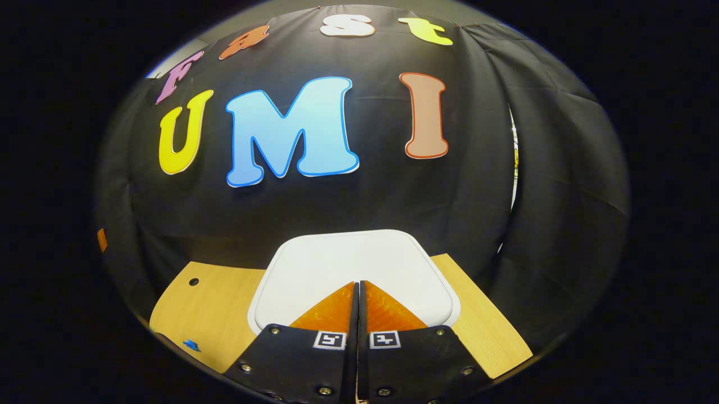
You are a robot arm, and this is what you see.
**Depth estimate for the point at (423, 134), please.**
44.4 cm

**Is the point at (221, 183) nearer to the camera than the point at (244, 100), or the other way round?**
The point at (244, 100)

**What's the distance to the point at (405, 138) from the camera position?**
43.9 cm

